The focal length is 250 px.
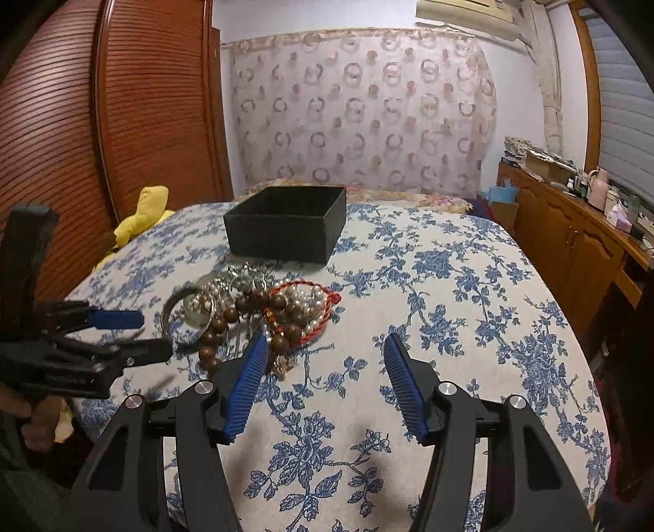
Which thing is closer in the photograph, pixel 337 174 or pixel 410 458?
pixel 410 458

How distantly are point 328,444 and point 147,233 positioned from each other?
1.657 ft

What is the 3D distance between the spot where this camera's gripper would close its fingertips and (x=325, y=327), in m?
0.078

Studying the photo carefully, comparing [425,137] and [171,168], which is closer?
[171,168]

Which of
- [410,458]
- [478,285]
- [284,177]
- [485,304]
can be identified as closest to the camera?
[410,458]

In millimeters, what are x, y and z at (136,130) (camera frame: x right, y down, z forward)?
(-767, -591, 672)

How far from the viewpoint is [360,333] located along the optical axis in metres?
0.200

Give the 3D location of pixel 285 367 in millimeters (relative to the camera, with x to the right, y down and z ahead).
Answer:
(-29, 65, 170)

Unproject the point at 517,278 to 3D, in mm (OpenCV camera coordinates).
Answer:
(237, 3, 245)

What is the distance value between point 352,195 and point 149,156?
107.3 centimetres

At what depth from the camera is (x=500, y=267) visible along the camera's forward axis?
0.269 m

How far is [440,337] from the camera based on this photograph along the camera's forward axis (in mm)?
189

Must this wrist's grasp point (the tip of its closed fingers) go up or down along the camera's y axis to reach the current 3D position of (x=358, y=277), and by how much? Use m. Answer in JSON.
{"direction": "up", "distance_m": 0.035}

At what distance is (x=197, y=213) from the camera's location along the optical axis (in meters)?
0.481

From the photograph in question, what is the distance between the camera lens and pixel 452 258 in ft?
0.947

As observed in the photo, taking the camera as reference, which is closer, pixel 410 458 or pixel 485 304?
pixel 410 458

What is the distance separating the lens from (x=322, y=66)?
1.557 m

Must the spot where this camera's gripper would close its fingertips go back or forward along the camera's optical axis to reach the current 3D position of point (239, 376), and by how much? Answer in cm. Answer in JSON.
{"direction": "back", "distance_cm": 4.7}

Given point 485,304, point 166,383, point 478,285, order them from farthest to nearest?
point 478,285
point 485,304
point 166,383

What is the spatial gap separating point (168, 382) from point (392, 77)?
7.417ft

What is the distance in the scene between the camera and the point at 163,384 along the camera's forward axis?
15.6cm

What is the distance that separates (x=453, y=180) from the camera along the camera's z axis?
1863 mm

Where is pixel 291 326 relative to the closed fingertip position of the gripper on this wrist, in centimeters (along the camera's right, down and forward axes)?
(-2.7, 0.1, 5.6)

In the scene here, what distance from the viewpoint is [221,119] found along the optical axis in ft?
5.904

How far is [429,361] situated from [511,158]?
222.3 cm

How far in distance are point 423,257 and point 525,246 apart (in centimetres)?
165.6
